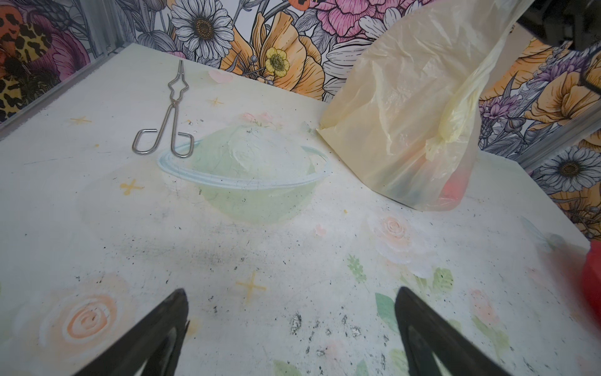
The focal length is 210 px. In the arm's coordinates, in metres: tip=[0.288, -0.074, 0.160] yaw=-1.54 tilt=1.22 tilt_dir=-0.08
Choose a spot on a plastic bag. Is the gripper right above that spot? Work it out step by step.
Plastic bag: at (399, 116)
Where the gripper would land: (246, 349)
Gap right in the image ≈ 0.170 m
Gap up in the image ≈ 0.243 m
Image right, in the arm's axes = (cos(yaw), sin(yaw)) = (cos(-1.54), sin(-1.54)) = (0.031, -1.000)
Image up, in the arm's axes = (-sin(yaw), cos(yaw)) = (1.000, 0.031)
Move = gap right · image right + gap up · image up = 0.170 · (0.031, -1.000) + 0.243 · (1.000, 0.031) = (0.248, -0.162) m
Goal = tip + move = (0.288, -0.074) + (0.248, -0.162) = (0.536, -0.236) m
Length of the move = √(0.248² + (-0.162)²) = 0.296 m
Lined up (within 0.02 m)? 0.296 ≥ 0.02, so no
